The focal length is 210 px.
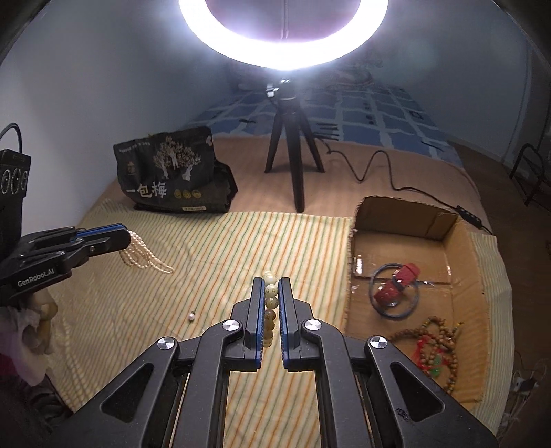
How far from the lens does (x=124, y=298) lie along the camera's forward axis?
0.26m

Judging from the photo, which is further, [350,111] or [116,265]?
[350,111]

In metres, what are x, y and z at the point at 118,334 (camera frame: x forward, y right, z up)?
(0.226, -0.226, -0.156)

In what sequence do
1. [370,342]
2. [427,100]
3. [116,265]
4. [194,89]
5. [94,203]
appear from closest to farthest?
[370,342] < [116,265] < [94,203] < [194,89] < [427,100]

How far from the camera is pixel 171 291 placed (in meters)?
0.27

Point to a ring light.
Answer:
(286, 45)

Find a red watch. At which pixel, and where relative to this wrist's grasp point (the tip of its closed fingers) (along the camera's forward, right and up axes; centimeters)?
[401, 281], offset (4.9, 12.9, -1.5)

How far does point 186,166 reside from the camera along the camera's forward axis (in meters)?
0.30

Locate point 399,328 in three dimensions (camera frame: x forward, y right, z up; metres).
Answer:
(0.195, 0.150, -0.116)

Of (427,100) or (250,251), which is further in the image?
(427,100)

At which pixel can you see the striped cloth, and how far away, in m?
(193, 241), 0.321 m

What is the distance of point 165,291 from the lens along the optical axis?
0.882ft

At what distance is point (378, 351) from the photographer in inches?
2.40

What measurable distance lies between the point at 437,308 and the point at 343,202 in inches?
8.93

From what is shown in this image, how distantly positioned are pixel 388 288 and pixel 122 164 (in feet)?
1.55

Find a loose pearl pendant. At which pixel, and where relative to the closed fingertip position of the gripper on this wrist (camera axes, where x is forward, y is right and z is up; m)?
[191,316], offset (0.111, -0.102, -0.074)

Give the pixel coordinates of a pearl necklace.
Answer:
(143,257)

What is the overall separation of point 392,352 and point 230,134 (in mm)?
630

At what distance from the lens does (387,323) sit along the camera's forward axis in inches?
7.97

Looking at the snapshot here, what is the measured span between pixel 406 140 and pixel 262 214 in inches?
19.47

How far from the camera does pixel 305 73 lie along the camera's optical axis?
808 millimetres

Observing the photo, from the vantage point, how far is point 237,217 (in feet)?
1.12

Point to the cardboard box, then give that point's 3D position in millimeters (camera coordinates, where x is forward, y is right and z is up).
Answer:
(406, 221), at (256, 192, 12)
